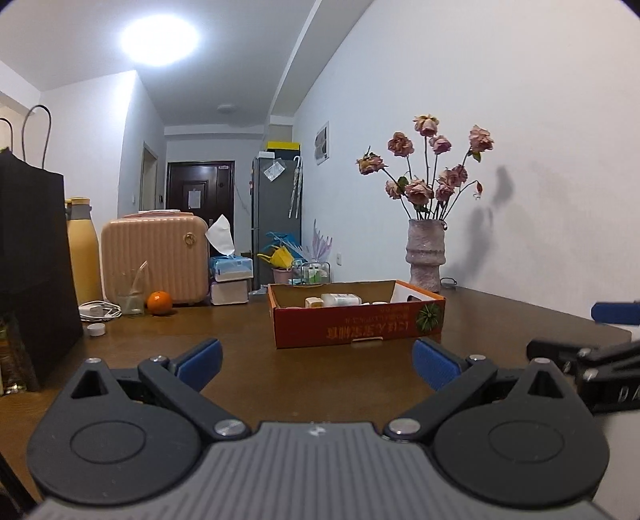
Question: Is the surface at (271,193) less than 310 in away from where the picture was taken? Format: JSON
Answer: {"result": true}

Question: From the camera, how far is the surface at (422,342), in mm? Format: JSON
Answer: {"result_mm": 129}

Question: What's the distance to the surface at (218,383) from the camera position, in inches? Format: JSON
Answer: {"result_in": 14.1}

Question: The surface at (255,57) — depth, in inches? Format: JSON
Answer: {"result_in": 96.1}

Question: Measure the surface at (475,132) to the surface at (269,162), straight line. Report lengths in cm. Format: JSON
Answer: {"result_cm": 283.5}

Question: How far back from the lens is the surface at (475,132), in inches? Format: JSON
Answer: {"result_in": 28.5}

